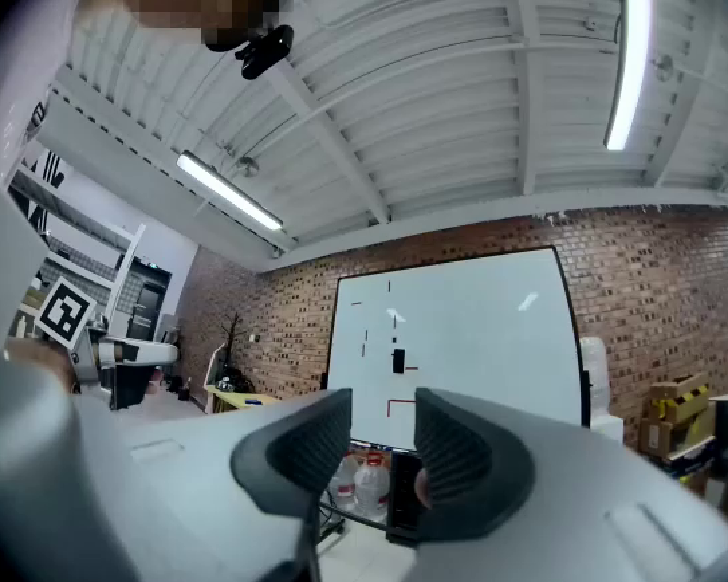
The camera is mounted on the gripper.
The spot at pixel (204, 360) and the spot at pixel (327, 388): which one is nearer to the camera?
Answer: The spot at pixel (327, 388).
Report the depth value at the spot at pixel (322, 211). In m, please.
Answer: 2.40 m.
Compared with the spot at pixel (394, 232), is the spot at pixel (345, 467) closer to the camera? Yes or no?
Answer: Yes.
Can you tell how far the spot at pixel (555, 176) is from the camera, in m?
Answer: 1.36 m.
